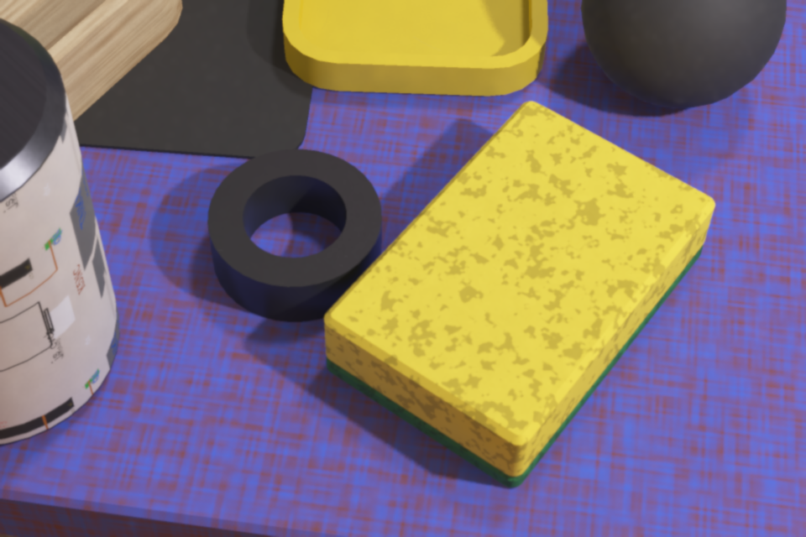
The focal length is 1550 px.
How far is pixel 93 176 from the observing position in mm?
509

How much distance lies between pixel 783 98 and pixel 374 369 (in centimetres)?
18.7

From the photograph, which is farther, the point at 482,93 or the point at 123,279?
the point at 482,93

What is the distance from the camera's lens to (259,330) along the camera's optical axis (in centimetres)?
47.5

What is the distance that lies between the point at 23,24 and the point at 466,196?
180 mm

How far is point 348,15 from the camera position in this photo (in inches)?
21.55

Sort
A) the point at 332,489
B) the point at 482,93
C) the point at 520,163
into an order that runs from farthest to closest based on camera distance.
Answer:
the point at 482,93
the point at 520,163
the point at 332,489

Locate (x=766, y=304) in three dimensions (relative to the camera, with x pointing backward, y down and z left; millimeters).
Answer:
(-483, 11, -113)

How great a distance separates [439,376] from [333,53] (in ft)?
0.46

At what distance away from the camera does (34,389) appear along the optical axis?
430 mm

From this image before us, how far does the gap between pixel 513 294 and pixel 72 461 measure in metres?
0.14

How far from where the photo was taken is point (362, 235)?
47.3 centimetres

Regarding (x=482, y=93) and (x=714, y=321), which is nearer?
(x=714, y=321)

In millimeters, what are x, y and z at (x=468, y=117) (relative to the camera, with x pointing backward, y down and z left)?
(-527, -51, -22)

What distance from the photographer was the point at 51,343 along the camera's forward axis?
421 mm

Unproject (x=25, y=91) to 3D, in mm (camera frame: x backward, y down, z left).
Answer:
(-383, -44, 93)

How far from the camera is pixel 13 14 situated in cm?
54.5

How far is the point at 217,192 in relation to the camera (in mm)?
482

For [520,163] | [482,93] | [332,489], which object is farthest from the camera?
[482,93]

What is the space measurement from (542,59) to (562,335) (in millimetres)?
129

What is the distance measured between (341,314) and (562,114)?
128 millimetres

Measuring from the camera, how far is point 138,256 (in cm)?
49.0
